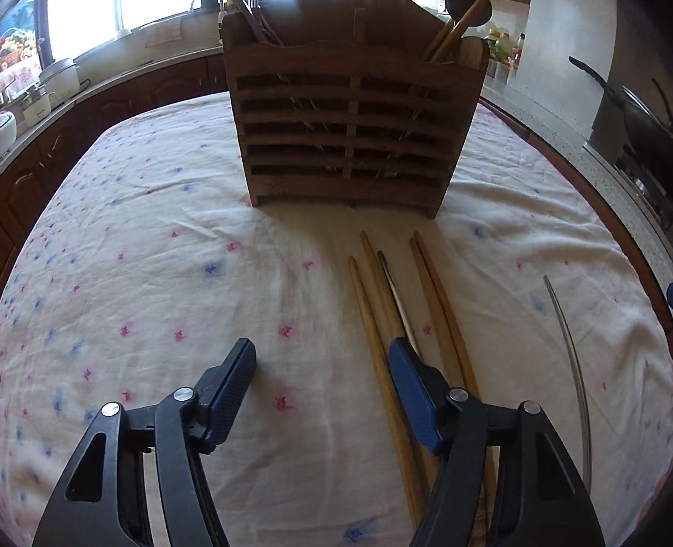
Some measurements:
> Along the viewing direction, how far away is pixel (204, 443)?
Roughly 2.3 in from the viewpoint.
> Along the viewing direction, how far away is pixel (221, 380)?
Roughly 3.2 in from the viewpoint.
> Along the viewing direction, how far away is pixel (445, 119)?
Roughly 5.3 in from the viewpoint.
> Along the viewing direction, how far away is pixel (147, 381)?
Roughly 4.1 in from the viewpoint.
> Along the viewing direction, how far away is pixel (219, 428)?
Roughly 2.7 in from the viewpoint.
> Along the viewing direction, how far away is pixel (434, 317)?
Roughly 5.7 in from the viewpoint.
